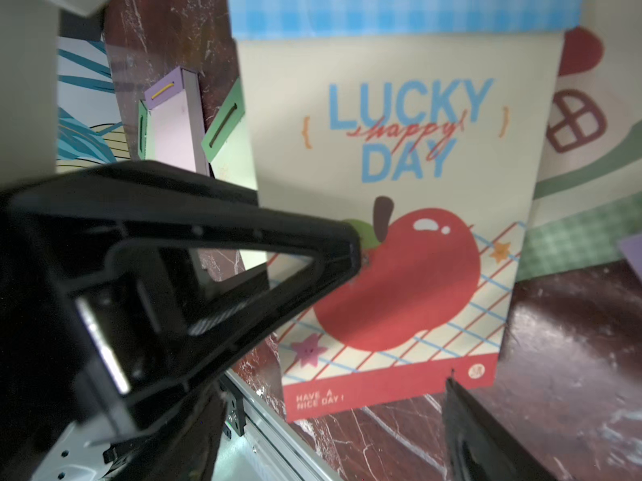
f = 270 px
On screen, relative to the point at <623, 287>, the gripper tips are lower.
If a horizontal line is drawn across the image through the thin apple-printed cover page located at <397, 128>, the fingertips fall below it.
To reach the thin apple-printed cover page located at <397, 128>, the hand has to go right.
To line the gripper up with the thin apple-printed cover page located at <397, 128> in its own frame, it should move 0.02 meters to the right and 0.08 meters up.
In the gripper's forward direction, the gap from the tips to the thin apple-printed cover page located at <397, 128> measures 0.04 meters.
